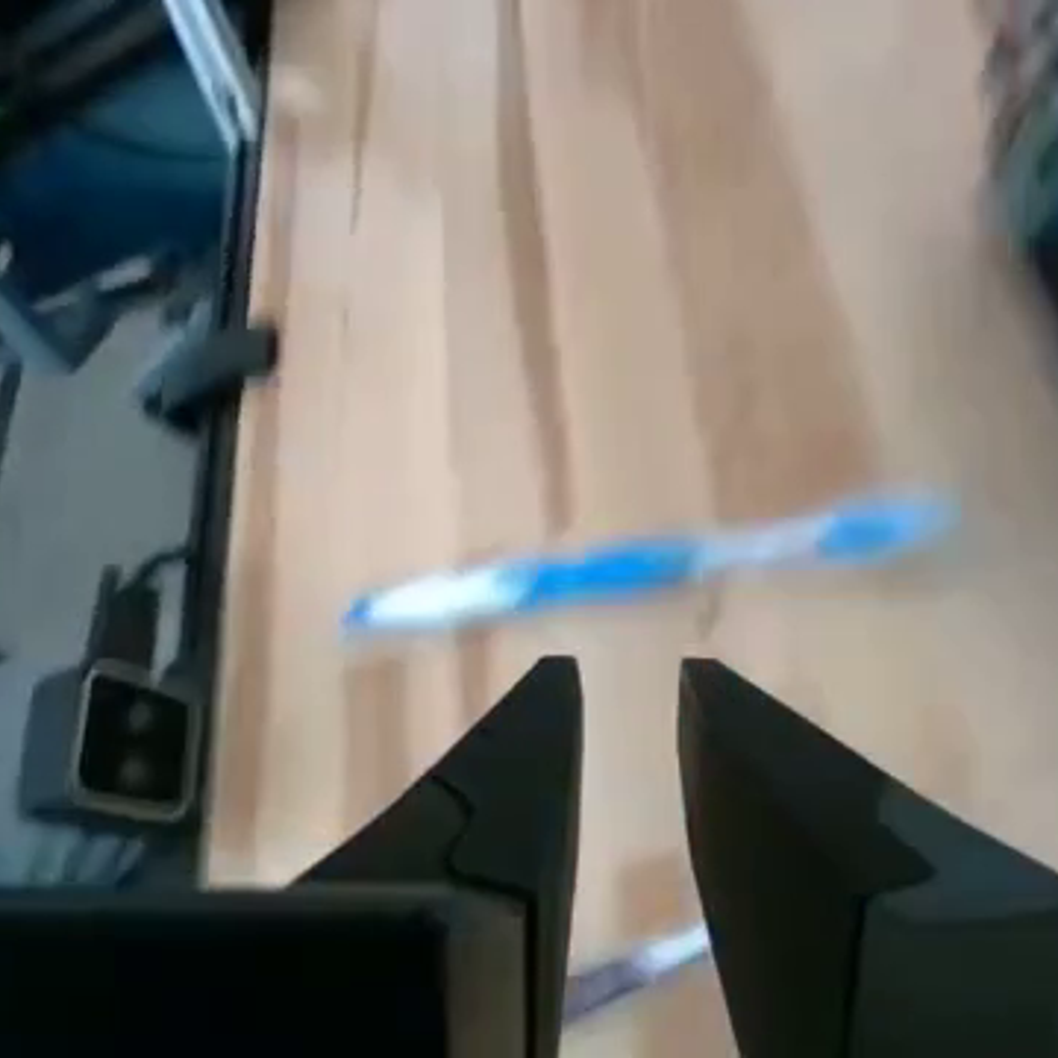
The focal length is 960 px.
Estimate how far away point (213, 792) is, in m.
0.318
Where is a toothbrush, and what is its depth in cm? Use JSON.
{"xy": [862, 530], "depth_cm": 25.4}
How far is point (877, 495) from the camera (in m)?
0.256
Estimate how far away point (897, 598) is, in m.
0.243
